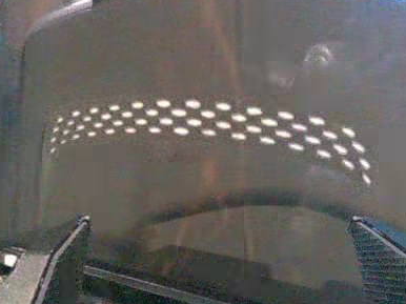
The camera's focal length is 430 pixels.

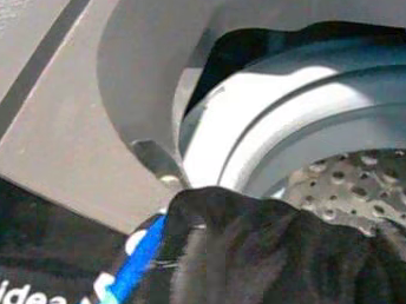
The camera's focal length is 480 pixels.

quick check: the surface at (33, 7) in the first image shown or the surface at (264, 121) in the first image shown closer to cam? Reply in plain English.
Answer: The surface at (33, 7) in the first image shown and the surface at (264, 121) in the first image shown differ in depth, and the closer of them is the surface at (264, 121) in the first image shown.
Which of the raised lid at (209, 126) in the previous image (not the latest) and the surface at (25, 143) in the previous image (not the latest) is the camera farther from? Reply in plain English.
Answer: For the raised lid at (209, 126) in the previous image (not the latest) versus the surface at (25, 143) in the previous image (not the latest), the deeper object is the surface at (25, 143) in the previous image (not the latest).
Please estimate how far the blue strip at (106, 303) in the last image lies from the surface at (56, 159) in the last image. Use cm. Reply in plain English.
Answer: Going straight from the blue strip at (106, 303) in the last image to the surface at (56, 159) in the last image covers 7.3 cm.
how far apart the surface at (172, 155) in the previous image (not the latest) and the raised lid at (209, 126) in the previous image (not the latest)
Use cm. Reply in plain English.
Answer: From the surface at (172, 155) in the previous image (not the latest) to the raised lid at (209, 126) in the previous image (not the latest) it is 4.0 cm.
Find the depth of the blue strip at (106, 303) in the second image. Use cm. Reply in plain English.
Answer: The z-distance from the camera to the blue strip at (106, 303) in the second image is 8.3 cm.
